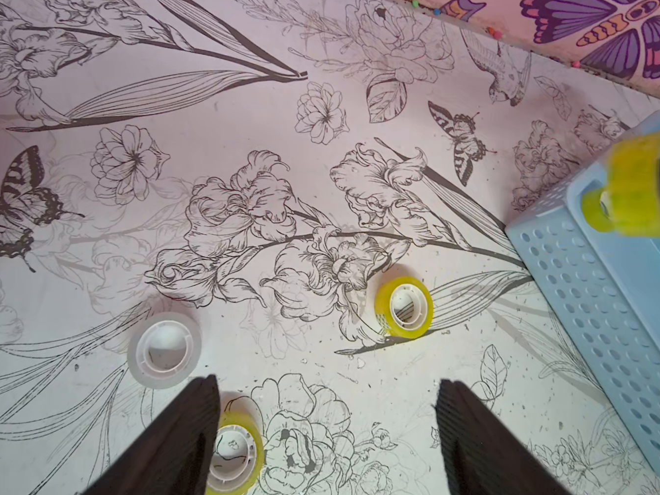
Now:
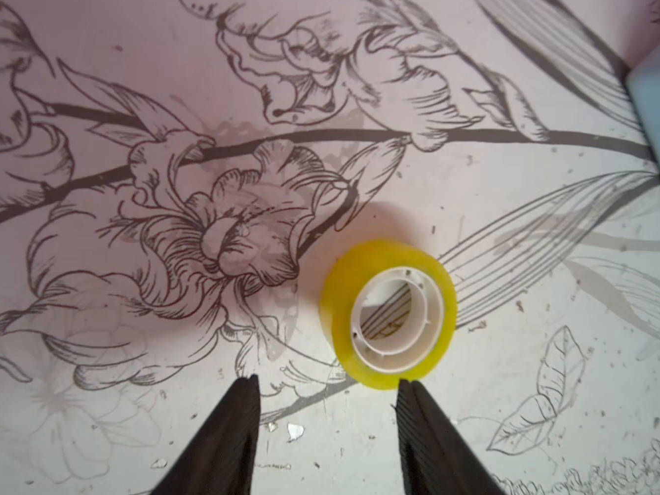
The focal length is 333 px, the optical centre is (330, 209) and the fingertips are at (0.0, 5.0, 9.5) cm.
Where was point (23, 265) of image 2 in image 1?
[274, 262]
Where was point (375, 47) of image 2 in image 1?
[399, 205]
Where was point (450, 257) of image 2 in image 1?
[431, 294]
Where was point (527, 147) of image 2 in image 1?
[462, 252]
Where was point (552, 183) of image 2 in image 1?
[476, 270]
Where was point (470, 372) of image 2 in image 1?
[443, 357]
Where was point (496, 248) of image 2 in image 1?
[452, 295]
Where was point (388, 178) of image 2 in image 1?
[403, 254]
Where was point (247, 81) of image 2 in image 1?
[353, 211]
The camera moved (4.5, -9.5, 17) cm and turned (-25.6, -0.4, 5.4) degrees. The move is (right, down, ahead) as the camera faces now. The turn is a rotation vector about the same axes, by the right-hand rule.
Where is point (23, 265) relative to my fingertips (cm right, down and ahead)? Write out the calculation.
Same point in image 1: (274, 262)
Lens distortion: small
With the camera's turn undone = (274, 262) rotated by (25.6, 0.4, -5.4) degrees = (273, 115)
Disparity in x = 273 - 23 = 250 px
Pixels from centre = 273 - 330 = -57 px
Depth = (focal length * move right - pixels from centre * move ahead) / disparity = (333 * 4.5 - (-57) * 17) / 250 = (1498.5 - (-969)) / 250 = 2467.5 / 250 = 9.9 cm
Right of the camera = (x - centre x) * depth / focal length = (23 - 330) * 9.9 / 333 = -9.1 cm
Down from the camera = (y - centre y) * depth / focal length = (265 - 209) * 9.9 / 333 = 1.7 cm
Offset = (right, down, depth) - fingertips = (-9.1, 1.7, 9.9) - (0.0, 5.0, 9.5) = (-9.1, -3.3, 0.4) cm
Is that point where the fingertips would close? no
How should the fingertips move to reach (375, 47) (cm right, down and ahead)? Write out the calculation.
Same point in image 1: (399, 205)
Lens distortion: small, but non-square pixels can throw off triangulation
Depth: about 12.2 cm
Right of the camera: about 1.7 cm
Down from the camera: about -5.6 cm
Offset = (right, down, depth) - fingertips = (1.7, -5.6, 12.2) - (0.0, 5.0, 9.5) = (1.7, -10.6, 2.7) cm
Is that point where the fingertips would close? no
